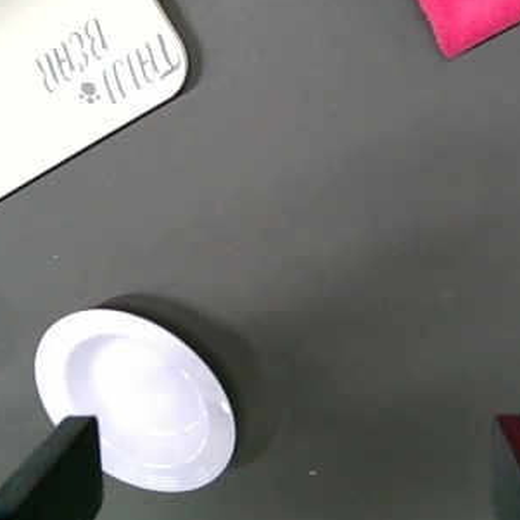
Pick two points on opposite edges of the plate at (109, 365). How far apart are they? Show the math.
Real size ≈ 22.0 cm
Edge pixels: (57, 323), (216, 476)
Size in pixels = sqrt((216 - 57)^2 + (476 - 323)^2) = 221 px
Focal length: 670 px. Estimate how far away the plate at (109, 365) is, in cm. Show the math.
Depth = focal length * real size / size in pixels = 670 * 22.0 / 221 = 66.7 cm
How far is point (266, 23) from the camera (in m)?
0.499
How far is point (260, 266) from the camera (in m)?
0.590
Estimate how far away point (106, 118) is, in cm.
57.2
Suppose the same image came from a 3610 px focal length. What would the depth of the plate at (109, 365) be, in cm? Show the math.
Depth = focal length * real size / size in pixels = 3610 * 22.0 / 221 = 359.4 cm
